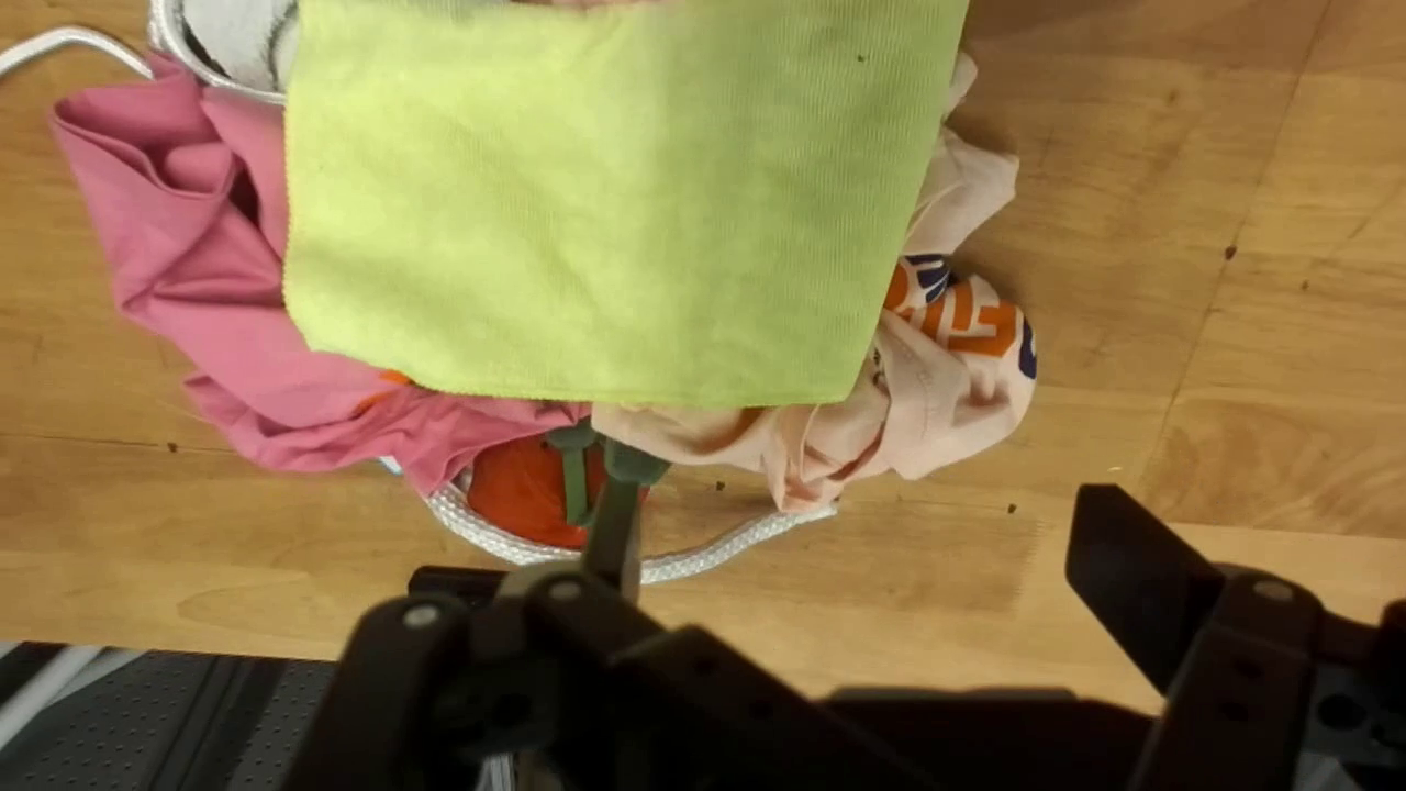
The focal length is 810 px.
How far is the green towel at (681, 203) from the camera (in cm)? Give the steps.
True size ≈ 22.9 cm
Opposite edges: (290, 203), (913, 203)
Size in pixels = 913 − 290 = 623 px
Depth = focal length × true size / size in pixels = 810 × 22.9 / 623 = 29.8 cm
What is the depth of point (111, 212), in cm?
30.7
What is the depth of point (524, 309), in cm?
30.5
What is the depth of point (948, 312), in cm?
35.2
